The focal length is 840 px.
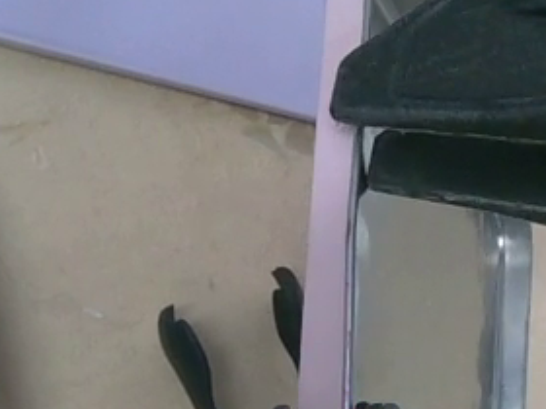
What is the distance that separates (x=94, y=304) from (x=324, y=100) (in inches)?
9.33

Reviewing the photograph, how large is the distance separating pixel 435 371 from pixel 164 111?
9.34 inches

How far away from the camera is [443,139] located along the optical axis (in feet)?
0.604

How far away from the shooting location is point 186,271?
392 millimetres

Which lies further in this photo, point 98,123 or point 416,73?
point 98,123

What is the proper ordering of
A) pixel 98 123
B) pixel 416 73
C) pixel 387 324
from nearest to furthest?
1. pixel 416 73
2. pixel 387 324
3. pixel 98 123

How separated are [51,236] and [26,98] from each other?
0.212ft

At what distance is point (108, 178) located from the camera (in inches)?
15.60

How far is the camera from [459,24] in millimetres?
151

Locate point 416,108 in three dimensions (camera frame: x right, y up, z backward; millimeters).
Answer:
(25, 17, -148)

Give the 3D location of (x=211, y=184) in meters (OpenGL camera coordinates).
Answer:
(-0.028, 0.009, -0.408)

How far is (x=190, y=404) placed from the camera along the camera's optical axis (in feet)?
1.225

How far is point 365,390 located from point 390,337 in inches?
0.80

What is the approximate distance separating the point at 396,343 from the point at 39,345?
0.224m

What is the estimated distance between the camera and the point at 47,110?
39.8cm

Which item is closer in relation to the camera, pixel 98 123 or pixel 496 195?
pixel 496 195

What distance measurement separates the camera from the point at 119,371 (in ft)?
1.215

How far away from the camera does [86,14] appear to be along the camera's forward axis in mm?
414

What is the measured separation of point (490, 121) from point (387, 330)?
0.055 meters

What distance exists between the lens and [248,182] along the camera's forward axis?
0.413 metres

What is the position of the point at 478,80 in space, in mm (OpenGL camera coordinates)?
(36, 22, -146)

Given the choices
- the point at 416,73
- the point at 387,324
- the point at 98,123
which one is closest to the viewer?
the point at 416,73

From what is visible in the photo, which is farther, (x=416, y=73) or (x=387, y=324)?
(x=387, y=324)
